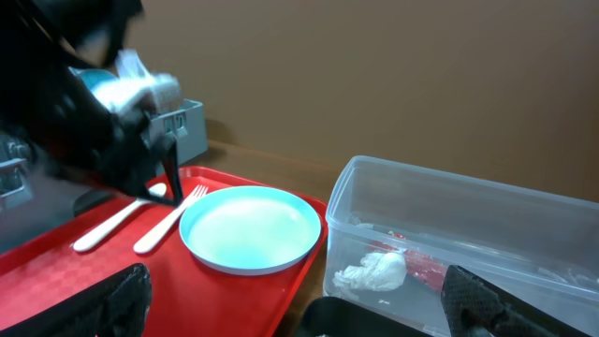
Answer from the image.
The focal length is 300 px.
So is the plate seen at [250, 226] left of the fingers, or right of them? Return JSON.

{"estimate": "left"}

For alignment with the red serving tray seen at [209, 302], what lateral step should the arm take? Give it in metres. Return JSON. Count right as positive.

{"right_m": -0.09}

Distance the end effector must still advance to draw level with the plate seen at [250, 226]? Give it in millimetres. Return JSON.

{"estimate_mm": 274}

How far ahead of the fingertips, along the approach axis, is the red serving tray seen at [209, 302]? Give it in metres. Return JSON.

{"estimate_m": 0.15}

